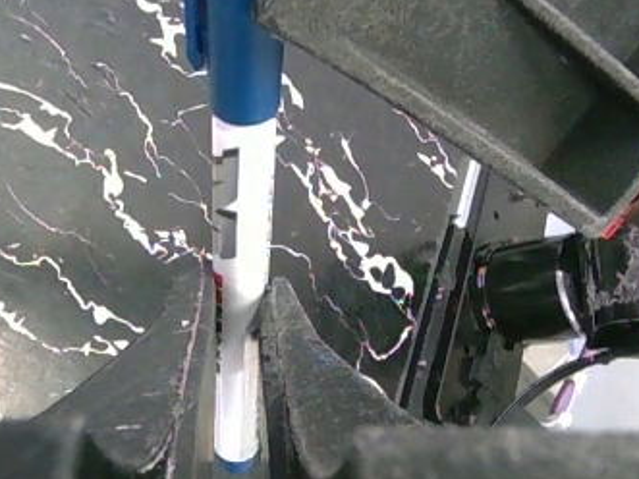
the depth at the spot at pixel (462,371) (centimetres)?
That's 46 centimetres.
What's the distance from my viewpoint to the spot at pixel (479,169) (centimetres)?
Roughly 52 centimetres.
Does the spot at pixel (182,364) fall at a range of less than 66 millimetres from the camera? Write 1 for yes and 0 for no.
0
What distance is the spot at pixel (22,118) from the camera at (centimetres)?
The camera is 29 centimetres from the spot at pixel (22,118).
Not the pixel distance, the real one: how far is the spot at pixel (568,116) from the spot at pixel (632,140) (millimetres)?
Roughly 11 millimetres in a straight line.
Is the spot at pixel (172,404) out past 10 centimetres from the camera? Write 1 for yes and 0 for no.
0
